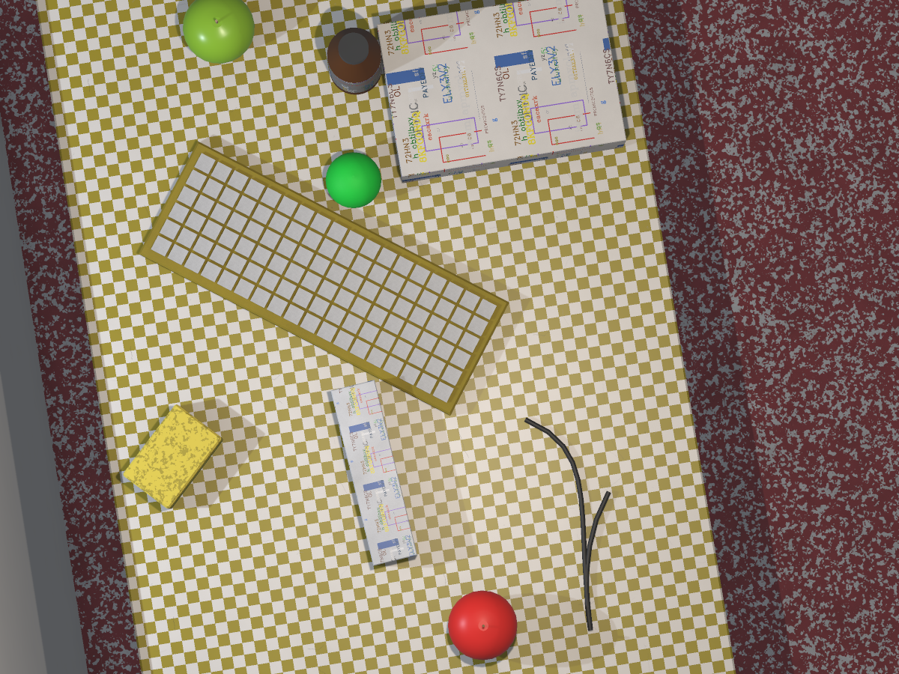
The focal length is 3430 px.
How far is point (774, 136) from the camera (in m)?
4.426
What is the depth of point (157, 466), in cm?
346.1
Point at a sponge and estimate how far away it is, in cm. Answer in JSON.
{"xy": [172, 457], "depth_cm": 346.2}
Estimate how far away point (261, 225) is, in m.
3.495
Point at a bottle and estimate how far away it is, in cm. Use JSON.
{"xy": [354, 61], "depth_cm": 338.1}
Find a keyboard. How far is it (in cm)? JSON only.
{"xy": [324, 278], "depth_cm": 349.6}
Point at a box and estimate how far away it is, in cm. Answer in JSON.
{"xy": [374, 472], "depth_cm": 346.1}
